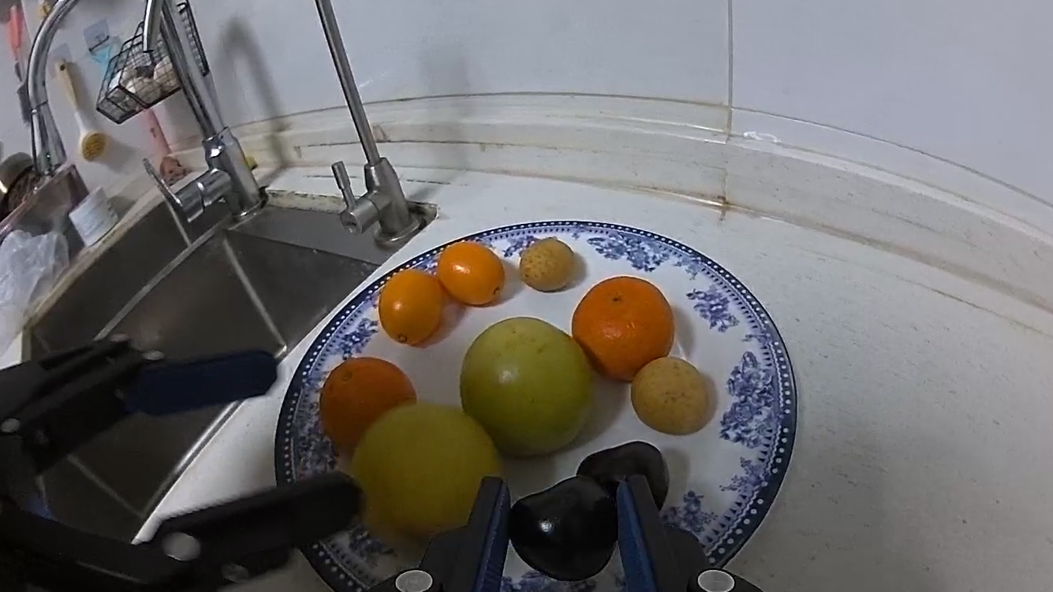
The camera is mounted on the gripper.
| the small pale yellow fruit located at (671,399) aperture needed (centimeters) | 3.0 |
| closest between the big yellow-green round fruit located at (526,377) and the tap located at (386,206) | big yellow-green round fruit |
